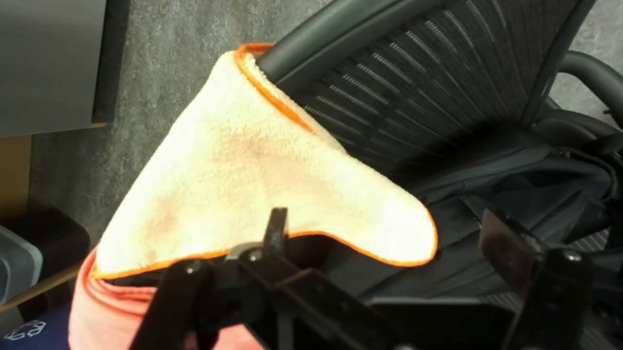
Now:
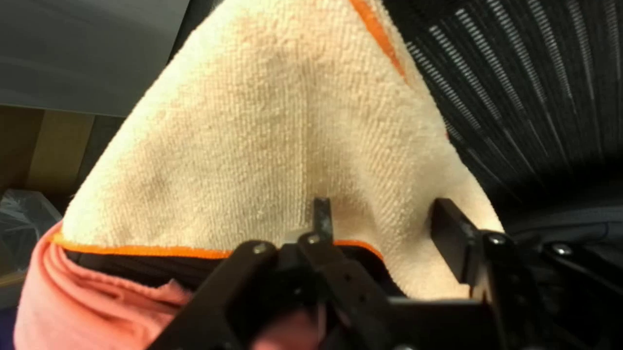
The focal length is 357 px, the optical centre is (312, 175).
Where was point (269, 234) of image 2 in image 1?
[251, 234]
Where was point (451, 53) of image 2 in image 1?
[339, 111]
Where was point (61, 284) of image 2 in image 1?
[106, 301]
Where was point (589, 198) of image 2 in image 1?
[455, 164]
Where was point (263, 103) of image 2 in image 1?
[230, 162]
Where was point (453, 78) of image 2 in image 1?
[344, 122]
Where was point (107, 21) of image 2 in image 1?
[24, 37]
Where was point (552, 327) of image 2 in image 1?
on the gripper
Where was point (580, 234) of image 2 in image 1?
[449, 191]
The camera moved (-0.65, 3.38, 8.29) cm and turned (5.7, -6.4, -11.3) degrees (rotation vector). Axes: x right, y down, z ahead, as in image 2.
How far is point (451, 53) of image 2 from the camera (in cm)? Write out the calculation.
Match in image 1: (339, 111)
Lens distortion: small
With the camera's turn undone = (339, 111) rotated by (-5.7, 6.4, 11.3) degrees = (387, 157)
Shift in y = 157 − 53 = 104 px
Pixels from centre = 157 − 175 = -18 px
Depth = (focal length × move down − pixels from centre × move ahead) / shift = (357 × 3.38 − (-18) × 8.29) / 104 = (1206.66 − (-149.22)) / 104 = 1355.88 / 104 = 13.0 cm
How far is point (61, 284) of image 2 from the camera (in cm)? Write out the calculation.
Match in image 1: (106, 301)
Lens distortion: small
With the camera's turn undone = (106, 301) rotated by (-5.7, 6.4, 11.3) degrees = (127, 295)
Shift in x = 127 − 61 = 66 px
Pixels from centre = 127 − 312 = -185 px
Depth = (focal length × move right − pixels from centre × move ahead) / shift = (357 × (-0.65) − (-185) × 8.29) / 66 = (-232.05 − (-1533.65)) / 66 = 1301.6 / 66 = 19.7 cm
